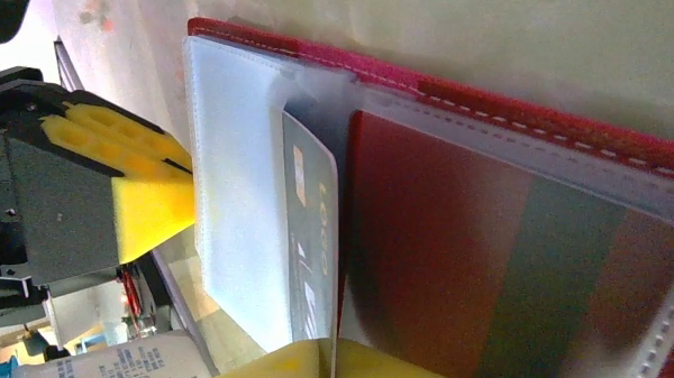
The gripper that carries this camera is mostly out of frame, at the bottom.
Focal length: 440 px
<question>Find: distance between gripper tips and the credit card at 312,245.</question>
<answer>approximately 2.5cm</answer>
